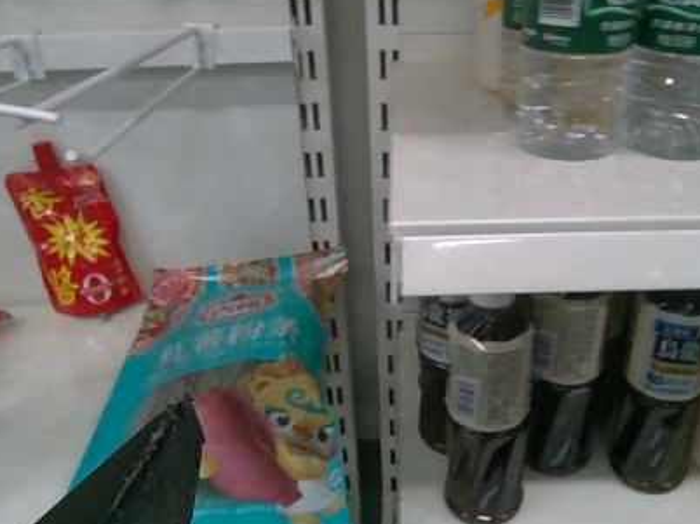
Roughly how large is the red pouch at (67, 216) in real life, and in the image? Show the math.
True size ≈ 17.9 cm
Endpoints: (40, 143), (105, 316)
Apparent size = √((105 - 40)² + (316 - 143)²) = 185 px
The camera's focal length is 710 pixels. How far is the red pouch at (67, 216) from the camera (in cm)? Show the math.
Distance from the camera = focal length · true size / apparent size = 710 · 17.9 / 185 = 68.7 cm
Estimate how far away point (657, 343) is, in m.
0.51
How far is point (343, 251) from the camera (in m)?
0.74
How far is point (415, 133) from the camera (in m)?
0.46
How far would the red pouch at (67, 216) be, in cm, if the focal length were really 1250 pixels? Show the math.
Distance from the camera = focal length · true size / apparent size = 1250 · 17.9 / 185 = 120.9 cm
